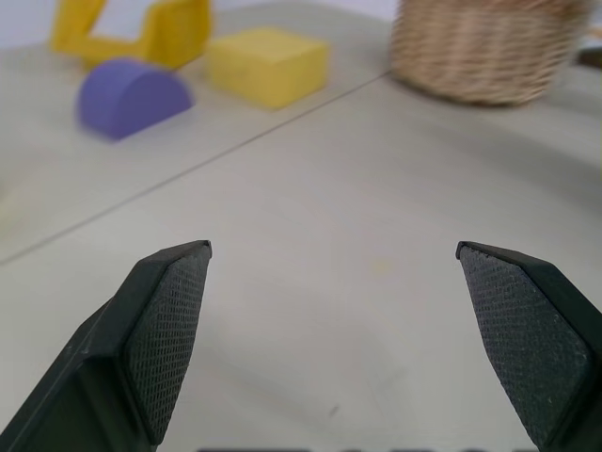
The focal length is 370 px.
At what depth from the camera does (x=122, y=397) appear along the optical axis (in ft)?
0.20

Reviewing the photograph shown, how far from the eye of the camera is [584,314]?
6.4 cm

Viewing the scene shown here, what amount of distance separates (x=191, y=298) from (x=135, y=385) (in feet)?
0.10

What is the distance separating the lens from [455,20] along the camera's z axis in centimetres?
38.3

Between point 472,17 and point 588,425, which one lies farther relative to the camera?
point 472,17

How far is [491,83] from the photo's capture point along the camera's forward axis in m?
0.40

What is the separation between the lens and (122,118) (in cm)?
31.6

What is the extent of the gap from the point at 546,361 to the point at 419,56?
1.402ft

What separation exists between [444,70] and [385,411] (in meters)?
0.38

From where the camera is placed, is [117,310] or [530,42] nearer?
[117,310]

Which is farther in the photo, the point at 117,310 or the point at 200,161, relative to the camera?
the point at 200,161

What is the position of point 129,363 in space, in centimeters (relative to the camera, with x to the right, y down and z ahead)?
(-2.8, 2.2, 6.0)

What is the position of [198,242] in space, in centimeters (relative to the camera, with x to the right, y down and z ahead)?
(-2.7, 0.4, 10.0)

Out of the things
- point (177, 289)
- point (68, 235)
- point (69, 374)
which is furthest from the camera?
point (68, 235)

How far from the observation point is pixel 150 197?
0.26 meters

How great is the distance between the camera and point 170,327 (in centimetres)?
7.4

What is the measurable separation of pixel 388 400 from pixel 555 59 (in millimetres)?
429

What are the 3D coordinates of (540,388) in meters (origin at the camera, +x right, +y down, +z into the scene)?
(0.045, 0.030, 0.069)

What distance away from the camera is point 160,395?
0.07 metres

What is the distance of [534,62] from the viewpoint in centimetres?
39.2

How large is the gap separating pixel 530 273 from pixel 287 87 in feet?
1.11

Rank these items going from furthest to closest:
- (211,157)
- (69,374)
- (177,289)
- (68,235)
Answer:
(211,157), (68,235), (177,289), (69,374)

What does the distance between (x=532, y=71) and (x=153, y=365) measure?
47.3cm
